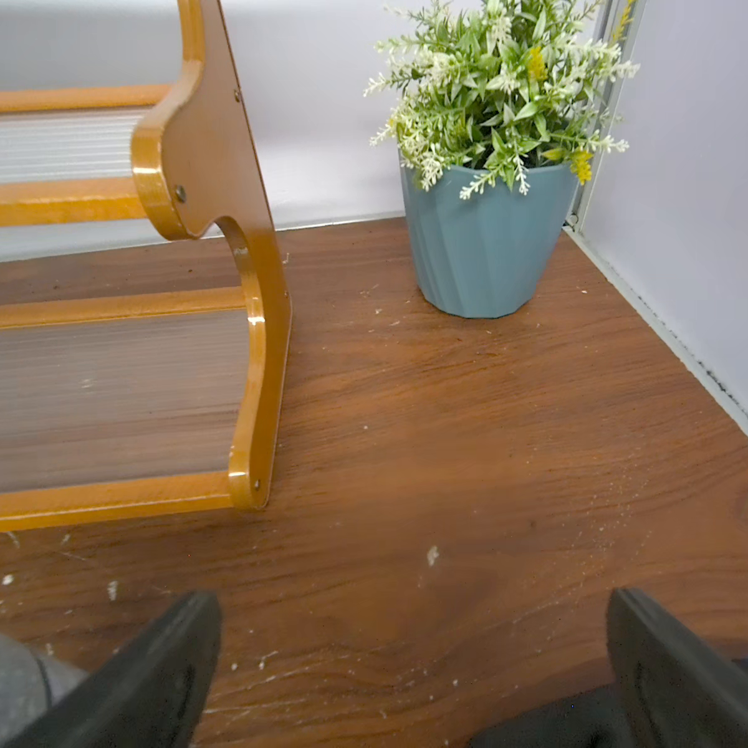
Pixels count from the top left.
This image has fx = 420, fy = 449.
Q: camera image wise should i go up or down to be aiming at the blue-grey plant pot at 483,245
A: Up
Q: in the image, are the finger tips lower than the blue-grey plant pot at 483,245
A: Yes
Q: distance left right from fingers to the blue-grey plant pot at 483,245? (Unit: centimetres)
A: Right 6.2 centimetres
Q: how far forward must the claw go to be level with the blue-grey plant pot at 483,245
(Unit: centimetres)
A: 24.9 centimetres
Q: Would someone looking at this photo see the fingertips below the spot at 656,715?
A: No
